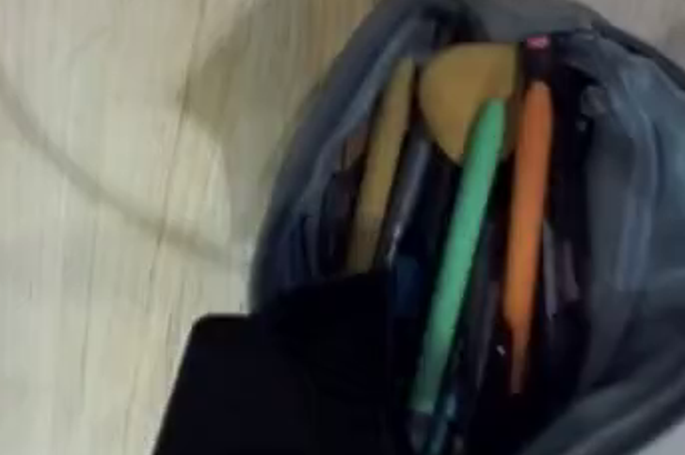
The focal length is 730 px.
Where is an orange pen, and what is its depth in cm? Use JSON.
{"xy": [530, 226], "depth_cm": 23.2}
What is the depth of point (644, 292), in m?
0.227
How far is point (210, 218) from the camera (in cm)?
27.4
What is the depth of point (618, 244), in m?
0.233
